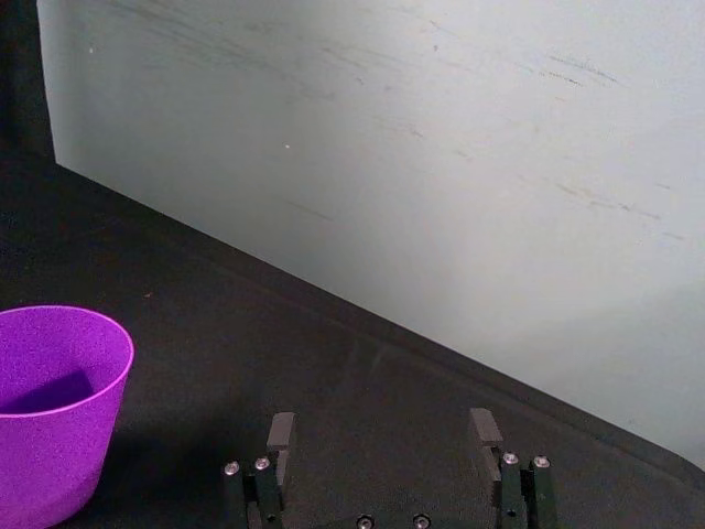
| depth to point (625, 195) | 58.6 cm |
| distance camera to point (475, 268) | 68.9 cm |
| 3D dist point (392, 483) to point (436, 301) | 46.4 cm |
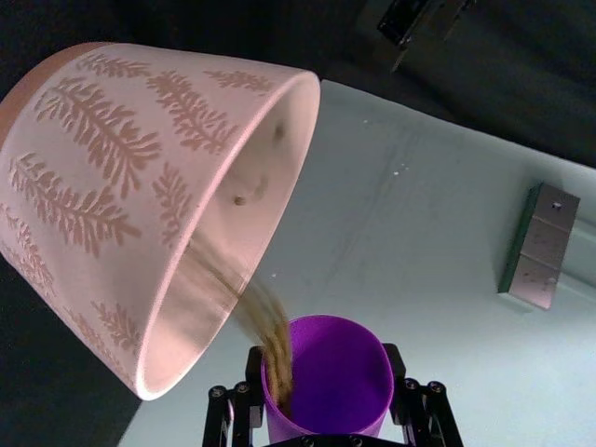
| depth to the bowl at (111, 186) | 9.0 cm |
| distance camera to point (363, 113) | 84.9 cm |
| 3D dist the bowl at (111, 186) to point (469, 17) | 79.7 cm |
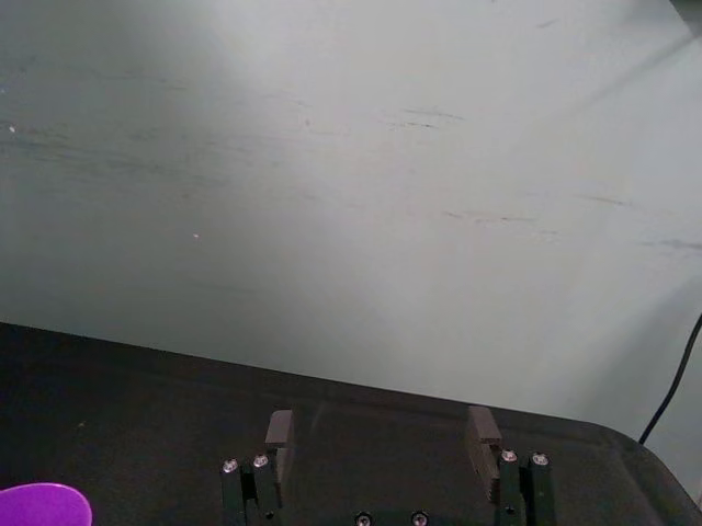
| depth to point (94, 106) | 68.8 cm |
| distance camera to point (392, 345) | 76.9 cm |
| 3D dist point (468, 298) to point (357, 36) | 44.2 cm |
